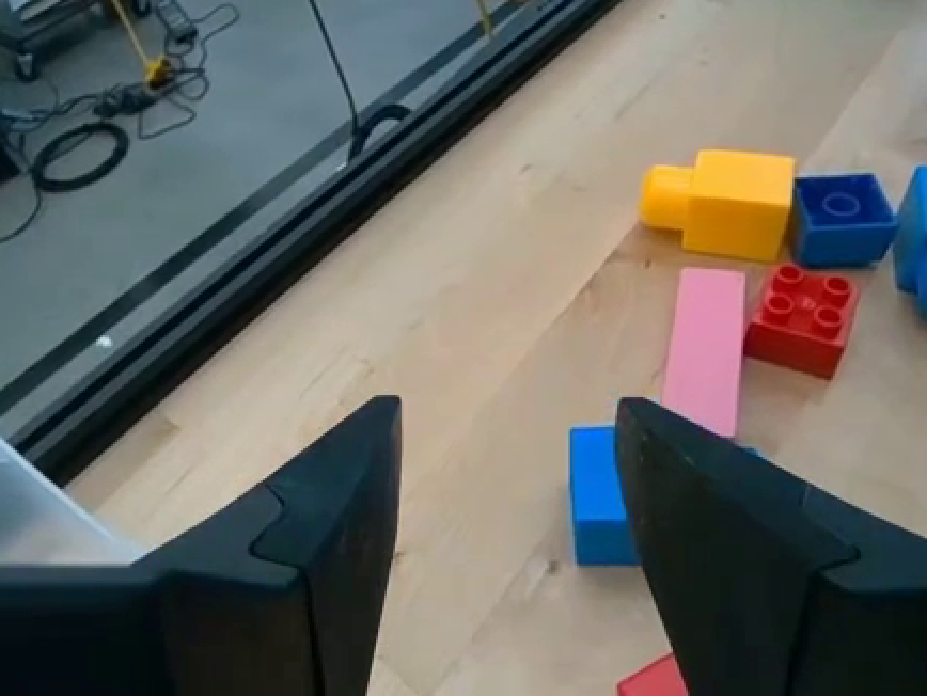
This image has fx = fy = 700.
Q1. Please report the left/right offset of the blue square block at pixel (844, 229) from the gripper. (Unit: cm) No need to be exact.
A1. 14 cm to the right

Q2. Looking at this frame, should the TCP go left to align with the pink bar? (Y/N)
A2. N

Q3. lateral delta fingertips to the small red block at pixel (802, 321)
(Unit: cm) No need to be exact.
A3. 12 cm to the right

Q4. what's the forward distance to the pink bar from the fingertips along the gripper's pointing direction
(Unit: cm) No need to be exact.
A4. 11 cm

